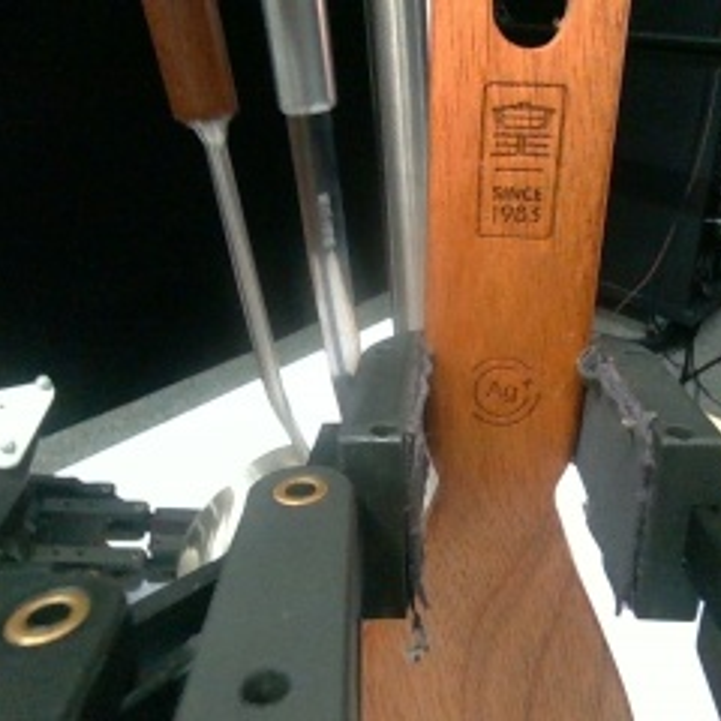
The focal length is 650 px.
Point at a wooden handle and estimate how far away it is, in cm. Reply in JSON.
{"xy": [187, 52], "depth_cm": 16.3}
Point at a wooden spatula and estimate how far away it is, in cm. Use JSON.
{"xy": [515, 665], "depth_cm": 9.9}
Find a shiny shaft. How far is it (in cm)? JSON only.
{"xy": [211, 127], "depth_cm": 17.3}
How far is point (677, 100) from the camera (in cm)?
136.2
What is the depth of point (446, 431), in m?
0.099
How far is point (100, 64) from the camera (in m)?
1.054
